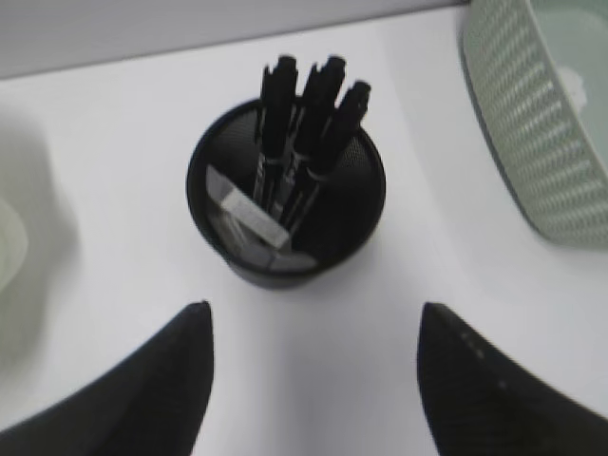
left or right of the gripper, the black pen at (277, 97)?
=> left
For the hand to aim right at the black pen at (277, 97), up or down according to its camera?
=> up
Still short of the black pen at (277, 97) after the jaws advance 1.3 inches straight ahead?
=> yep
